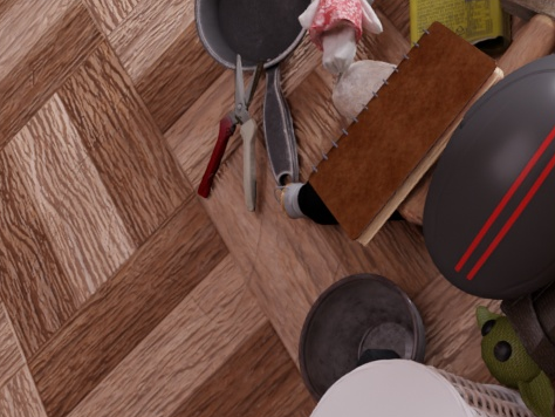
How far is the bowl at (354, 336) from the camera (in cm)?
112.6
